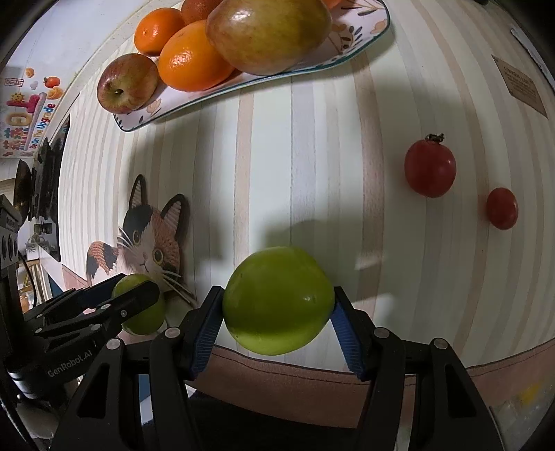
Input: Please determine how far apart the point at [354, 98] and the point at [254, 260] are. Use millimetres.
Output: Approximately 117 millimetres
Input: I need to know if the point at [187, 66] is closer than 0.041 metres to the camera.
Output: No
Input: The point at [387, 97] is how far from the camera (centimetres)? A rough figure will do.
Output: Approximately 10 centimetres
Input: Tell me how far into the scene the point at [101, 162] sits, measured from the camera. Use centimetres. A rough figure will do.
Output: Approximately 21 centimetres
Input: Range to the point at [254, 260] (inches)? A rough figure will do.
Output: Approximately 4 inches
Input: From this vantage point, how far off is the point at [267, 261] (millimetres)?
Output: Approximately 97 millimetres
